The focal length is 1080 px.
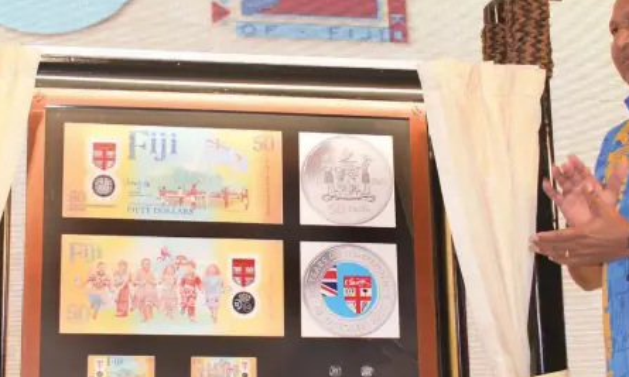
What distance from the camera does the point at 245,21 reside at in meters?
3.78

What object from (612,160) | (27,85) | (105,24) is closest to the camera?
(612,160)

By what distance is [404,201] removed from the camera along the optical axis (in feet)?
11.2

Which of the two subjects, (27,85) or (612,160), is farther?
(27,85)

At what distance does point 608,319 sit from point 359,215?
3.67 ft

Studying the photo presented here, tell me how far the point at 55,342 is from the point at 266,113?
0.94 m

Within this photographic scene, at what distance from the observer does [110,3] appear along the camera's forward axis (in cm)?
368

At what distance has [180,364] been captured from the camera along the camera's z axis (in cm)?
319

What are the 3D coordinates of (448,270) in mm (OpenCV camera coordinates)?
(414, 253, 3367)

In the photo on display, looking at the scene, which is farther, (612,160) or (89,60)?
(89,60)

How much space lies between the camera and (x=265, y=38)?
3.78 m

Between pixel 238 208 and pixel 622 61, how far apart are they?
4.24 feet

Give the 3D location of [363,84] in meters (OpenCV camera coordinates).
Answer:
(0.15, -0.31, 3.20)

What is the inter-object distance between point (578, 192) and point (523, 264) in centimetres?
84

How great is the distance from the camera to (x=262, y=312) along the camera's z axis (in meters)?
3.28

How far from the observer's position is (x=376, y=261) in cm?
338

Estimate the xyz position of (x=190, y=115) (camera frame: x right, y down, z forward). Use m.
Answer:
(-0.38, -0.23, 3.31)

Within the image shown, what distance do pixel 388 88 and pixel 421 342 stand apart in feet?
2.59

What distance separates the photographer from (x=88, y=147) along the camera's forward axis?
323cm

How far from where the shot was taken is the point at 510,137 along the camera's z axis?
330cm

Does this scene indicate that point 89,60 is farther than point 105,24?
No

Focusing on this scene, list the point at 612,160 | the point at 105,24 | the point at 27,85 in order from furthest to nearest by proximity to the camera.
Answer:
the point at 105,24 > the point at 27,85 > the point at 612,160

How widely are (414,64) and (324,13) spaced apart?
64cm
